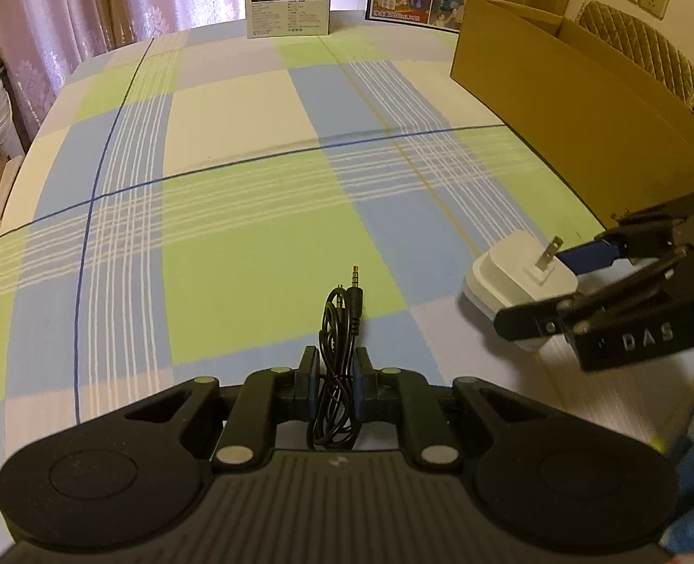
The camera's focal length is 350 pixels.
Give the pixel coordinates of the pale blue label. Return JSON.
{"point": null}
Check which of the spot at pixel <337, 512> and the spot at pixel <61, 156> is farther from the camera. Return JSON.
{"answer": "spot at pixel <61, 156>"}
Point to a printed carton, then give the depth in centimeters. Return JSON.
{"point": [287, 3], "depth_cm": 39.8}
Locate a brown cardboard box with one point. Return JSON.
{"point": [574, 108]}
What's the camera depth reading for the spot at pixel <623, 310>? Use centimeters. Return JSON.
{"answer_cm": 10.8}
